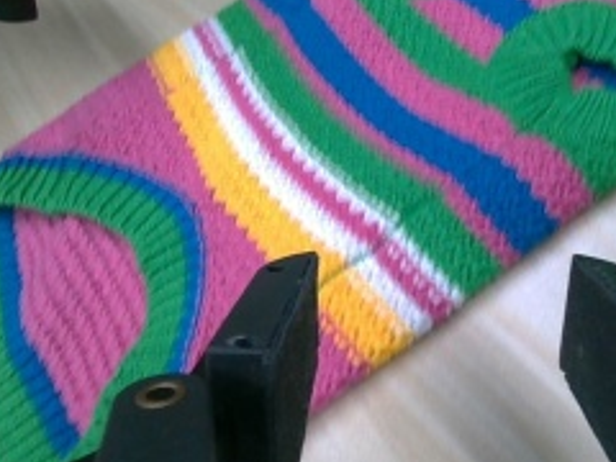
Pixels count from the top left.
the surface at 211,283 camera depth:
17.0 centimetres
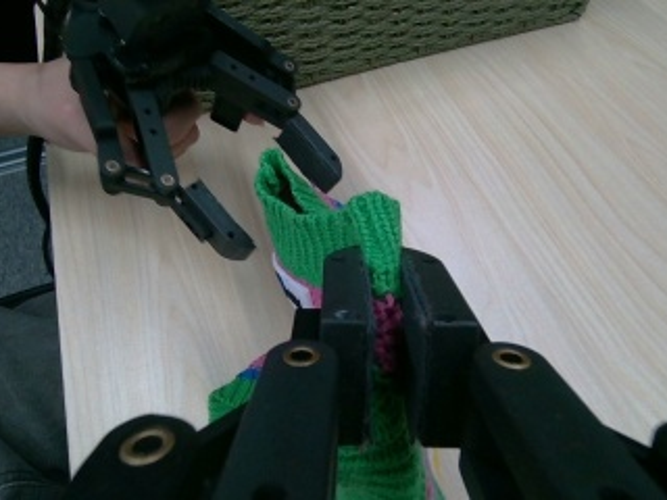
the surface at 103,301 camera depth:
28.2 centimetres
